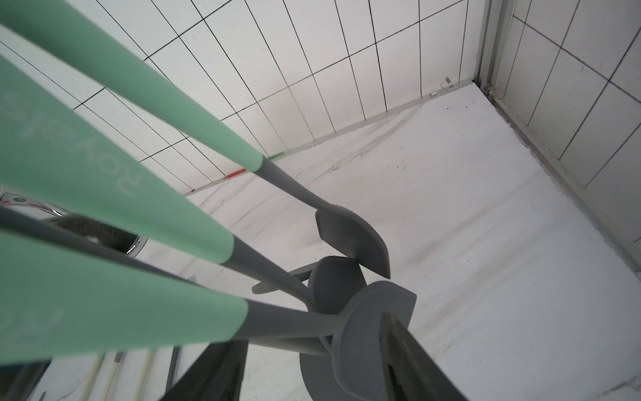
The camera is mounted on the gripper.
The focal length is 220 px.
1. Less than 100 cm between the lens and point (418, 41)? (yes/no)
yes
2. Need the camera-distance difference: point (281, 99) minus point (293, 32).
about 9.3 cm
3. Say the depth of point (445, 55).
about 44.1 cm
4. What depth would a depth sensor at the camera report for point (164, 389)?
about 39.6 cm
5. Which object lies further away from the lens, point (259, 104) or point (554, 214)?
point (259, 104)
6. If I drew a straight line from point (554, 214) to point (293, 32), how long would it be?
about 47.2 cm
